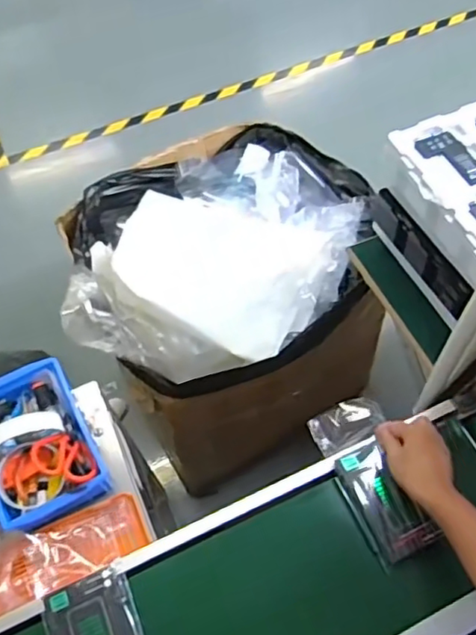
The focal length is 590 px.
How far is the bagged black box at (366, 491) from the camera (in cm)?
70.8
